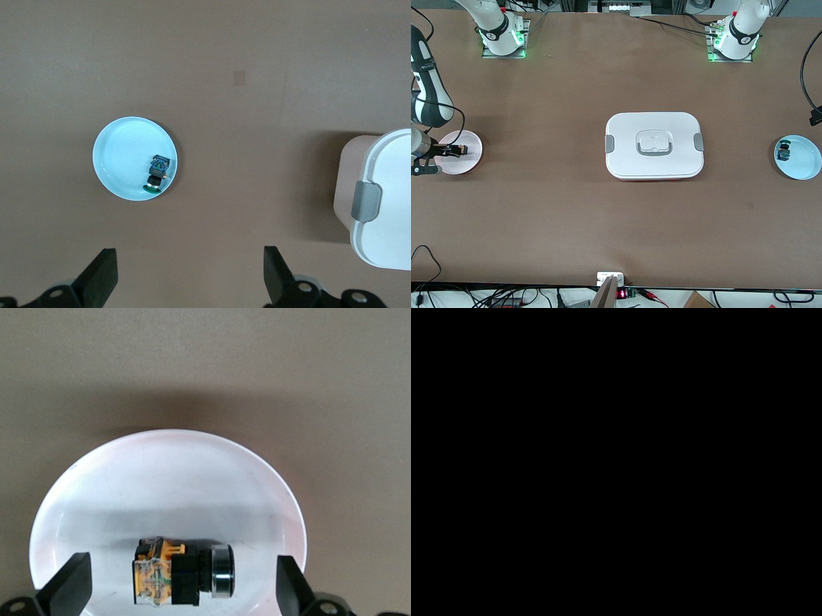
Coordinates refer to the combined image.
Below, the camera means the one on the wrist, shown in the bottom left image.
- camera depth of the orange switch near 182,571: 21 cm.
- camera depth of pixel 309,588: 12 cm.
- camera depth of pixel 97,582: 23 cm.
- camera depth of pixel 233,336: 19 cm.
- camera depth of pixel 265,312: 19 cm.
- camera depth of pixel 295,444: 22 cm.
